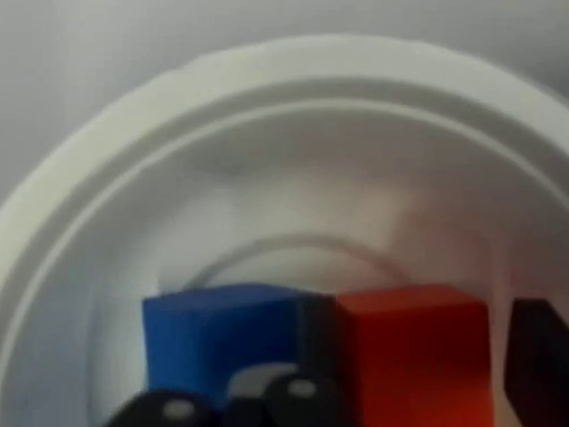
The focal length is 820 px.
Say the depth of the spot at pixel (47, 203).
Around 0.15 m

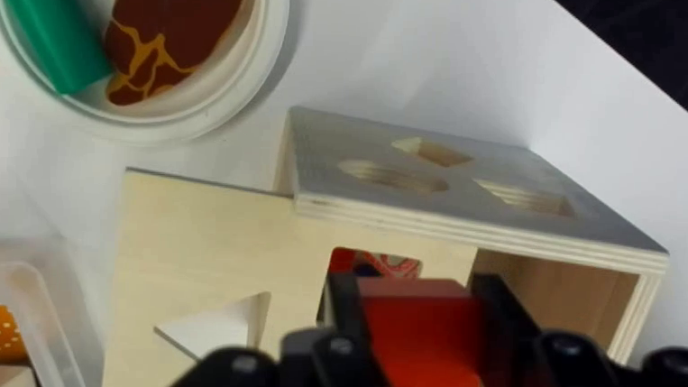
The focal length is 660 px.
Say the depth of the orange block at (426, 357).
Around 0.16 m

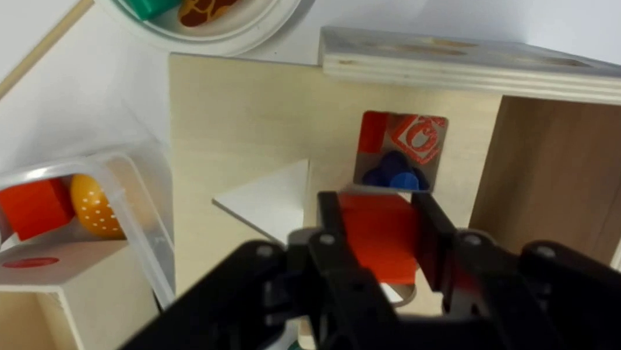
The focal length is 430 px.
Say the depth of the shape sorter at (233, 115).
Around 0.17 m

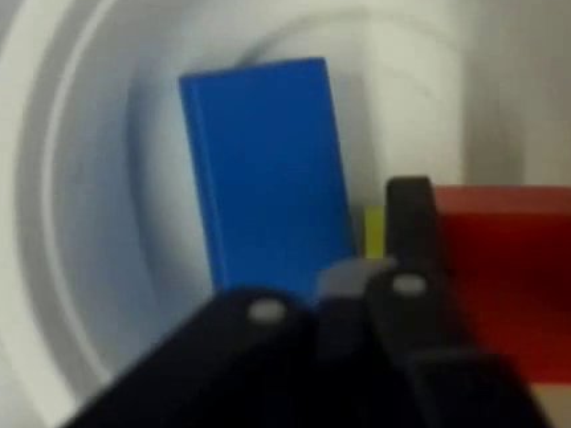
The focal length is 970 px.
Say the depth of the orange block at (527, 286).
Around 0.15 m

